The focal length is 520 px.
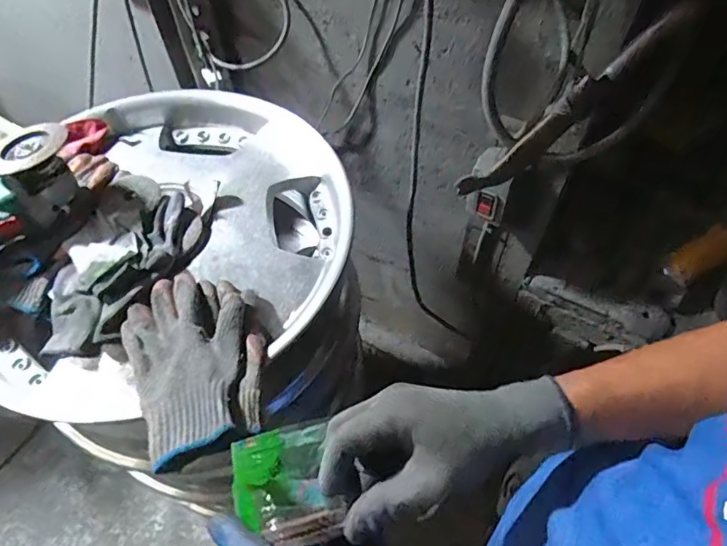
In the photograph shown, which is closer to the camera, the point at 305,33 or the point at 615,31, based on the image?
the point at 615,31

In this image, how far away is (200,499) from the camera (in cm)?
86.7

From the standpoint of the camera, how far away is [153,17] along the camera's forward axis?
812mm

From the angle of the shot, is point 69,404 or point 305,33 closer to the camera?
point 69,404

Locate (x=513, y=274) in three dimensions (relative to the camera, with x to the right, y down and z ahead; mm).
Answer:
(252, 2, 881)

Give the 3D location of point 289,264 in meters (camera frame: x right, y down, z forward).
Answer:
(-0.092, -0.010, 0.649)

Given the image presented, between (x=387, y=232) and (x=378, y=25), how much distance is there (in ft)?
1.445

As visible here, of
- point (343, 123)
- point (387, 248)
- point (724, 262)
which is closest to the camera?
point (724, 262)

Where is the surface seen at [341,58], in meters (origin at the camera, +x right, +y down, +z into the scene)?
(-0.034, -0.326, 0.795)

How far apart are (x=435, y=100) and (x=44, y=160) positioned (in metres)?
0.514

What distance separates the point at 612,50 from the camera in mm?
554

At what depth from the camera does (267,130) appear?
2.551ft

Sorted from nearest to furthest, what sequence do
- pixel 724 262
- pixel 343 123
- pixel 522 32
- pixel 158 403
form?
1. pixel 158 403
2. pixel 522 32
3. pixel 724 262
4. pixel 343 123

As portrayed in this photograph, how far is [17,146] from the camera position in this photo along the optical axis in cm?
59.3

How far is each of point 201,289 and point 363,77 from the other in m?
0.416

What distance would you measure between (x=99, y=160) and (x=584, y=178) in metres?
0.701

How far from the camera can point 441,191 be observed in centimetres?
88.6

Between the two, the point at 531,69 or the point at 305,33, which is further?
the point at 305,33

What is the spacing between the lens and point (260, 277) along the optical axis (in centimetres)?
63.6

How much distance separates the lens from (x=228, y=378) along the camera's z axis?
51.7 centimetres

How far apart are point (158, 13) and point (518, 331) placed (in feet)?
2.781

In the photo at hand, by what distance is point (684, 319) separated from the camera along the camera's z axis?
80.4 centimetres

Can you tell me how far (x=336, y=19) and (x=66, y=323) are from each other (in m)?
0.546
